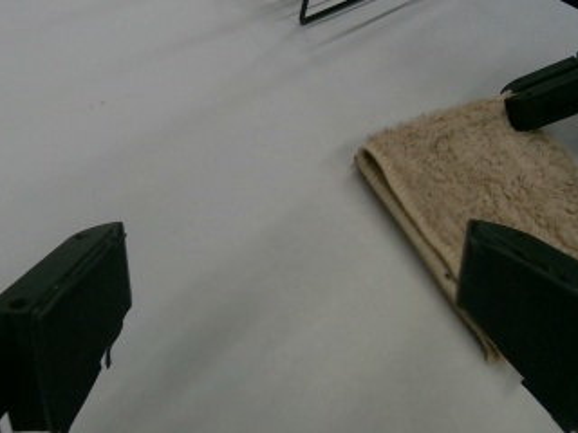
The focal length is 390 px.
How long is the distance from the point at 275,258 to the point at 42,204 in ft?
0.359

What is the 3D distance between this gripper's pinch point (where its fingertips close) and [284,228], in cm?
7.7

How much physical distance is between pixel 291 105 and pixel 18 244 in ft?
0.541

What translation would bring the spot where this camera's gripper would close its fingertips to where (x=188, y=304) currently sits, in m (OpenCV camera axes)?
(-0.041, 0.029, 0.046)

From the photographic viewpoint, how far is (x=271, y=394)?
5.82 inches

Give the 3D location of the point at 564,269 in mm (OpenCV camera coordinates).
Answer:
(49, 10, 74)

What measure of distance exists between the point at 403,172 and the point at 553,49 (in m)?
0.247

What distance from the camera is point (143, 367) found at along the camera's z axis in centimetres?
14.3

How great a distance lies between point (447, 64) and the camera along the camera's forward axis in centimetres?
30.3

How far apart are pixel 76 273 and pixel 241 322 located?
0.099m

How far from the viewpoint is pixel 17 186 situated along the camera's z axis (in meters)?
0.171

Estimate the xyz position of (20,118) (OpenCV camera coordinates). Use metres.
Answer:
(-0.141, -0.052, 0.193)

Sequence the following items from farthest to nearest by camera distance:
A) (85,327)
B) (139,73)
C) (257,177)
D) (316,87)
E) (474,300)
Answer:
(316,87), (139,73), (257,177), (474,300), (85,327)

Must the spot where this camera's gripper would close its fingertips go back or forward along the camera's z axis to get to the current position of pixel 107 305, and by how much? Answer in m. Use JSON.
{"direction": "back", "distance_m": 0.034}

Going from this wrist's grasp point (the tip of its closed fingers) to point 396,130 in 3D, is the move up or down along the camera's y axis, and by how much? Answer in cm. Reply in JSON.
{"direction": "up", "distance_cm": 5.4}

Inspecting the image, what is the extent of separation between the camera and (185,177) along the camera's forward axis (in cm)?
19.5

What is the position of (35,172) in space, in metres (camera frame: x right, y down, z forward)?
(-0.122, -0.021, 0.177)

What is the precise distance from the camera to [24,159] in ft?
0.590

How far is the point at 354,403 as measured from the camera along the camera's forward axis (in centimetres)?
15.3

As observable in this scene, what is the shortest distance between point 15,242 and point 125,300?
10.5cm

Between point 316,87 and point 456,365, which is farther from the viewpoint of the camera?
point 316,87

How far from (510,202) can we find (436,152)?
1.77 inches

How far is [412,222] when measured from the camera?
0.639 feet

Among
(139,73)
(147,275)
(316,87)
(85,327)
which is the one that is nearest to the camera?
(85,327)

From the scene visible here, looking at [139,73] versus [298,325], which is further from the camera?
[139,73]

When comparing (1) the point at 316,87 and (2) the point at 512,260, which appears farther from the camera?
(1) the point at 316,87

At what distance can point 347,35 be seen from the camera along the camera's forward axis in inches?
11.80
